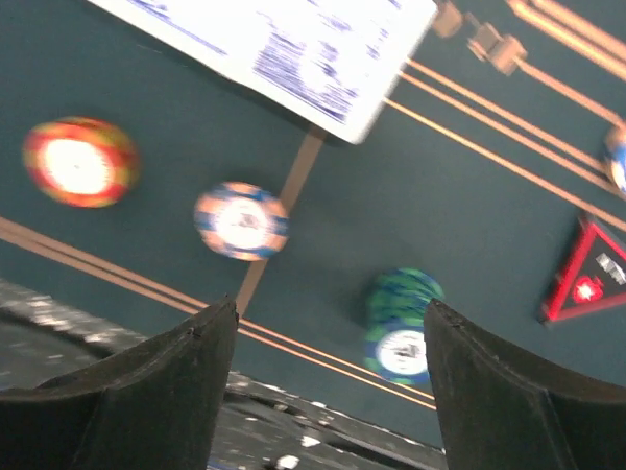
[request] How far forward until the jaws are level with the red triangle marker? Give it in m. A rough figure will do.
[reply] 0.05 m.
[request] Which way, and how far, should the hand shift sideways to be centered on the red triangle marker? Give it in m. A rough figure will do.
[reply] Right 0.15 m.
